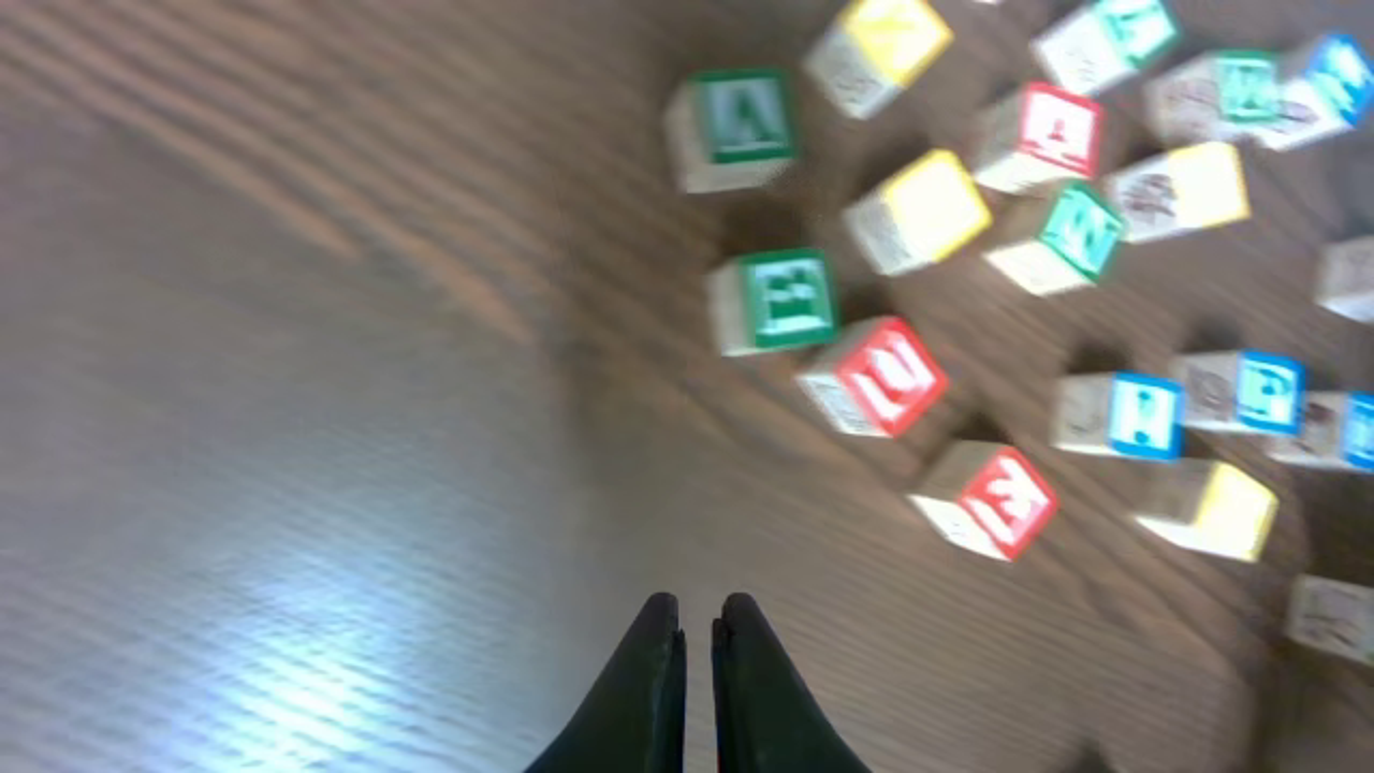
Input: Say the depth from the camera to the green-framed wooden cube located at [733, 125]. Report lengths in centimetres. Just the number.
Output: 22.1
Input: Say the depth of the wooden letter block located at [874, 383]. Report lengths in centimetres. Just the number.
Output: 23.1
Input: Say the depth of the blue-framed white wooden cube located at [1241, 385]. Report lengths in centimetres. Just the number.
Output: 27.2
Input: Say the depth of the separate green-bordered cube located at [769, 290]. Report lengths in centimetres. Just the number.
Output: 22.3
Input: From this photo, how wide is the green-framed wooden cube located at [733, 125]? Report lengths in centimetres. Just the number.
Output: 4.4
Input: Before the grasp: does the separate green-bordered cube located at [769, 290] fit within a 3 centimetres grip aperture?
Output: No.
